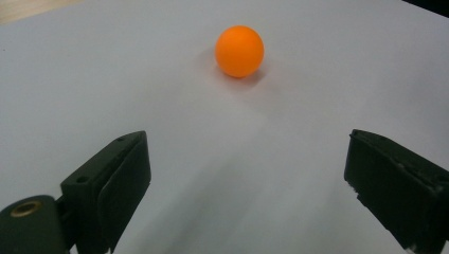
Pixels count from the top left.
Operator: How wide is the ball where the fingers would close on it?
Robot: 0.039 m
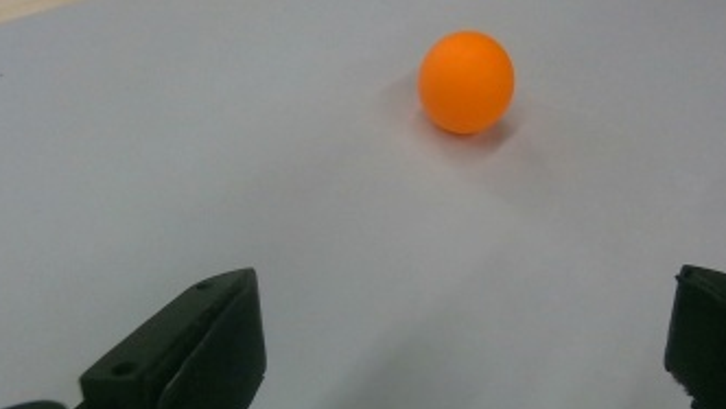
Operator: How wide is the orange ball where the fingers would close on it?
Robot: 0.039 m
